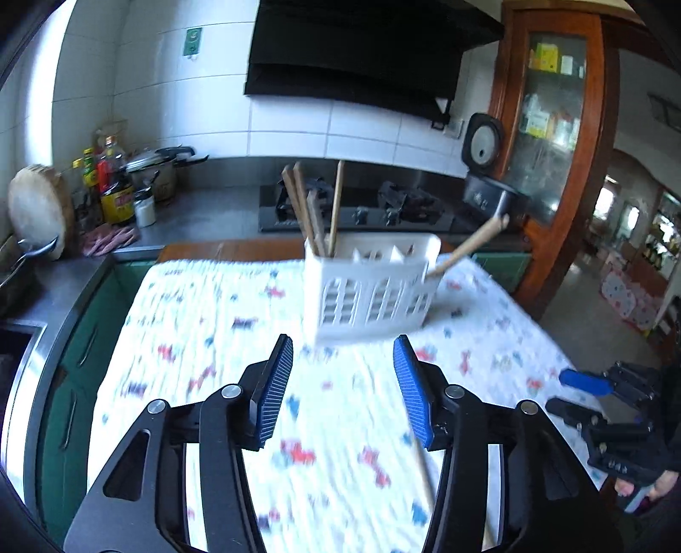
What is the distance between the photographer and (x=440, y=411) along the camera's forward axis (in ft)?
0.233

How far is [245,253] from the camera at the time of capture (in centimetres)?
54.9

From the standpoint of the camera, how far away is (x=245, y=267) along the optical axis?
1.634 feet

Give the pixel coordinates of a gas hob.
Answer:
[362,207]

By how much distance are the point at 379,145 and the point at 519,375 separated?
3.497 feet

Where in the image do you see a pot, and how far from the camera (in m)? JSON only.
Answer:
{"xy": [164, 180], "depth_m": 0.735}

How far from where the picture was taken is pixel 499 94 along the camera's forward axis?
96.5 cm

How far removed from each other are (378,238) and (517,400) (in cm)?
32.9

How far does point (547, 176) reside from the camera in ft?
2.957

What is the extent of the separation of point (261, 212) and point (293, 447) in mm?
674

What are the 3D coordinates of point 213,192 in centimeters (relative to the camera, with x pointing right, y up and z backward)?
(-50.6, 32.1, -89.7)

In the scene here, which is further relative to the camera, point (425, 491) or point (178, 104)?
point (178, 104)

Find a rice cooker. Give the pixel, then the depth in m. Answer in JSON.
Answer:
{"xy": [484, 188], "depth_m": 0.956}

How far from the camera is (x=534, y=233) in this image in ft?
3.175

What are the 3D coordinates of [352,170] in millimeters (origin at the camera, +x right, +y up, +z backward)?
(40, 461, -1098)

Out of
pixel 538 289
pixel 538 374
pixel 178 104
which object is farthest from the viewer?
pixel 538 289

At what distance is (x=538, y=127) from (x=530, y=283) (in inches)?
30.75

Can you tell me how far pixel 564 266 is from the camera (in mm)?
936

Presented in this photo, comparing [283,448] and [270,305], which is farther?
[270,305]

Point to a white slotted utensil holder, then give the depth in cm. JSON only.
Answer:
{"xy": [368, 289], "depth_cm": 32.3}

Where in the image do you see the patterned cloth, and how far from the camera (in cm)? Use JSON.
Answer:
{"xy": [204, 341], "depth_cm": 33.6}

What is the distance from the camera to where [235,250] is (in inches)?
21.82
